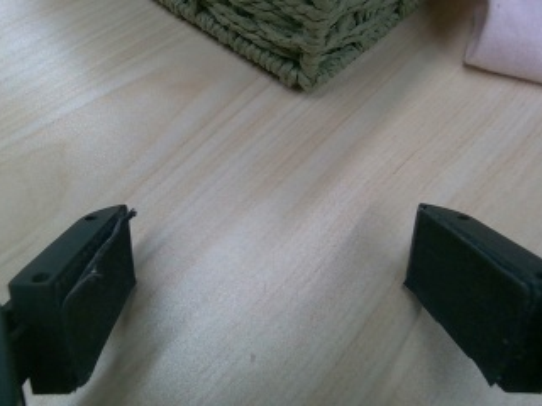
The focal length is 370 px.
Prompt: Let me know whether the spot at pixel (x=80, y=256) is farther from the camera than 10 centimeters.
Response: No.

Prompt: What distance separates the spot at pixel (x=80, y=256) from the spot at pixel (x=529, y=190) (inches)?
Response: Approximately 6.0 inches.

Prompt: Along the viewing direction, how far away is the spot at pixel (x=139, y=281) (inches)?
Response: Approximately 4.4 inches.

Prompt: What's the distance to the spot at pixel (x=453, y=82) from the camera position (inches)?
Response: Approximately 6.6 inches.

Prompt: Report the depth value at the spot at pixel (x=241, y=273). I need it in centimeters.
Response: Approximately 11.5 centimeters.

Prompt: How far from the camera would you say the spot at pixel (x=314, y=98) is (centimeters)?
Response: Approximately 15.1 centimeters.

